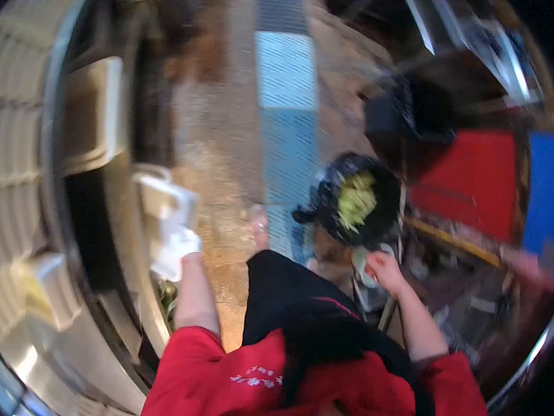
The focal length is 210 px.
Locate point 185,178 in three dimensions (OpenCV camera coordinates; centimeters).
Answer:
(-44.6, -14.8, 96.5)

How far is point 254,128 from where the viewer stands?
3.198 feet

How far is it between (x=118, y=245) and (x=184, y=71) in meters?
0.845

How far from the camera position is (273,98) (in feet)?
3.137

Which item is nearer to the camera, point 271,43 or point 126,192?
point 126,192

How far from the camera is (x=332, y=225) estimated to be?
75.6 cm

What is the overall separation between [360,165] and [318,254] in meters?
0.605

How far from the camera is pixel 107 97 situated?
1.127 feet

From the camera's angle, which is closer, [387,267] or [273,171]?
[387,267]

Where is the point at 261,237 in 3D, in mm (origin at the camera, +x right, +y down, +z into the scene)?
(-72, 142, 1021)

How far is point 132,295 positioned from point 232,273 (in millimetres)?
592

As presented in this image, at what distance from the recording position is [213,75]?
86.9 cm

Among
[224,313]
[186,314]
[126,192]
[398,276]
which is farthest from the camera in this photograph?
[224,313]

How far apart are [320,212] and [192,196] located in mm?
453

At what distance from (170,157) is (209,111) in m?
0.294

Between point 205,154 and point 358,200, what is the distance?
0.732m

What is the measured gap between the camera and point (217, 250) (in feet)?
3.493

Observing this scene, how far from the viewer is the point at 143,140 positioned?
0.818 m

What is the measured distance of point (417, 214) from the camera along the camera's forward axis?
103.7 centimetres

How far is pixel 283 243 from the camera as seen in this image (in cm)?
112.1

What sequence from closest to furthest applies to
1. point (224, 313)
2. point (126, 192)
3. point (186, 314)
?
point (186, 314) < point (126, 192) < point (224, 313)

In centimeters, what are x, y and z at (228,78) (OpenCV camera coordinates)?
(-22.6, -64.2, 89.5)
